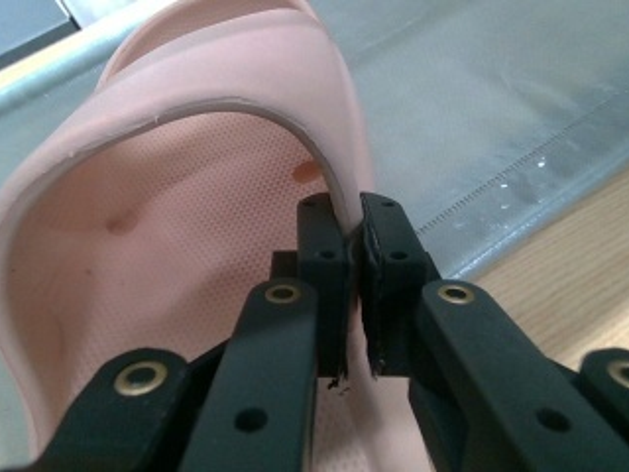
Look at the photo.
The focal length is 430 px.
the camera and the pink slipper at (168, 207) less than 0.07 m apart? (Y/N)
N
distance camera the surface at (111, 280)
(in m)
0.157 m
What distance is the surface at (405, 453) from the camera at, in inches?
4.9 in
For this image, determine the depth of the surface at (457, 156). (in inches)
7.8 in
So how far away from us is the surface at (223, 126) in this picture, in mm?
176 mm
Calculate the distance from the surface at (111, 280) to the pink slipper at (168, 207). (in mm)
36 mm
